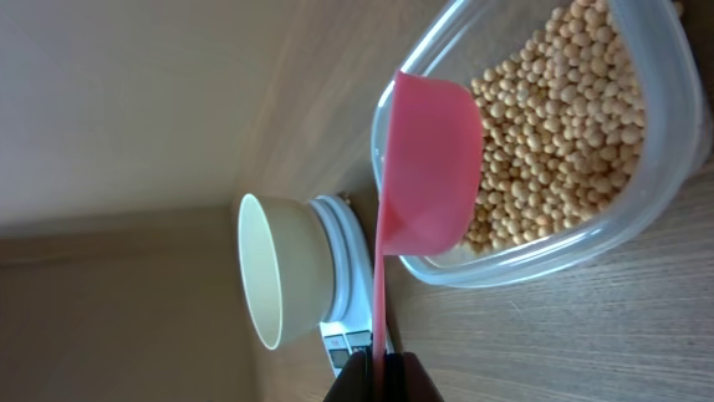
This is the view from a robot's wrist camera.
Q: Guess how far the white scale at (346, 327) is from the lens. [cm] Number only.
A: 44.4
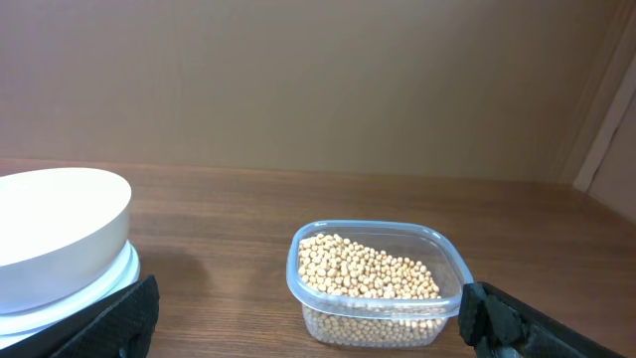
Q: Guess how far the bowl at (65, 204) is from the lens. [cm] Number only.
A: 35.1
